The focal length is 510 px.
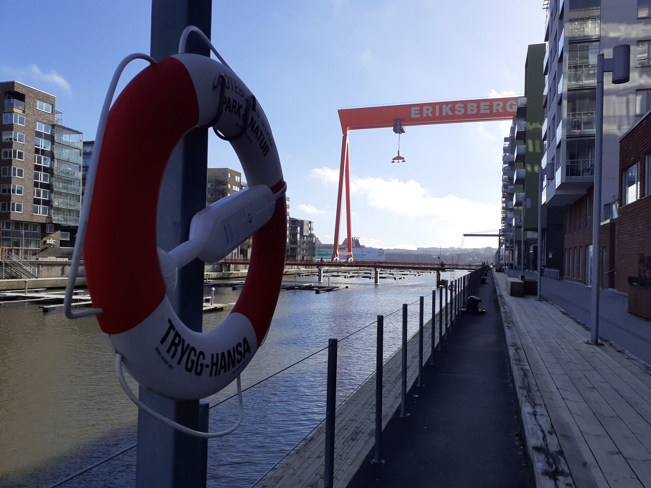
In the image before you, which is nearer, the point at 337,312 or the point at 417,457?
the point at 417,457

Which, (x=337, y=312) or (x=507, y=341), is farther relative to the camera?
(x=337, y=312)

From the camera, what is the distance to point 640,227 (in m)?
15.4

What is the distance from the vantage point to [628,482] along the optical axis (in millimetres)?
2932

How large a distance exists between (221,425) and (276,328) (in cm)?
1319

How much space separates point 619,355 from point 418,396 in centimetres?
316

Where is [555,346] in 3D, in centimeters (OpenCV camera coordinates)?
(342, 153, 766)

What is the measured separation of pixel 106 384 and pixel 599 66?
39.8 ft

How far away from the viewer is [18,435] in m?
9.26

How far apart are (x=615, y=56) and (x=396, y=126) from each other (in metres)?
42.8

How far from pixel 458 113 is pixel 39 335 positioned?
139 feet

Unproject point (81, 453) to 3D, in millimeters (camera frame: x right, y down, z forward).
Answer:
(-3916, 3360, 8266)

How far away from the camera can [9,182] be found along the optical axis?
1734 inches

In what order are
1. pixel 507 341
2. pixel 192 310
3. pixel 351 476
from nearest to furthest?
pixel 192 310 → pixel 351 476 → pixel 507 341

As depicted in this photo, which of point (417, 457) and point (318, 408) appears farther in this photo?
point (318, 408)

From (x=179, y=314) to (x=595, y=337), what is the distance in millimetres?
7568

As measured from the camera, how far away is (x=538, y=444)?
3.40 m

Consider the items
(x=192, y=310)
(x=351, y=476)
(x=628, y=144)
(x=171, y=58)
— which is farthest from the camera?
(x=628, y=144)

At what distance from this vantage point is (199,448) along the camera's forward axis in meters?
2.04

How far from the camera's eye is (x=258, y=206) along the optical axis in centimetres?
216

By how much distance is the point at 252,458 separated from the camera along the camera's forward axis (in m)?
7.16

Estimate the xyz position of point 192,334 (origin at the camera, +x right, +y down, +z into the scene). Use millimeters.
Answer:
(-443, 300, 1715)

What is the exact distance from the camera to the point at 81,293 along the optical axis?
34906mm
